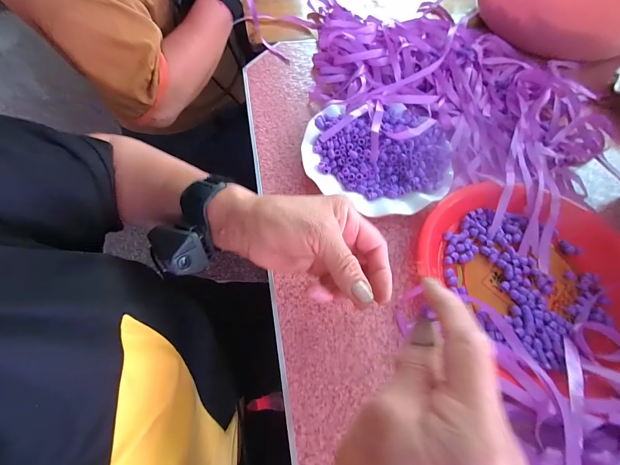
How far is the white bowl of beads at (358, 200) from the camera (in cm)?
35.3
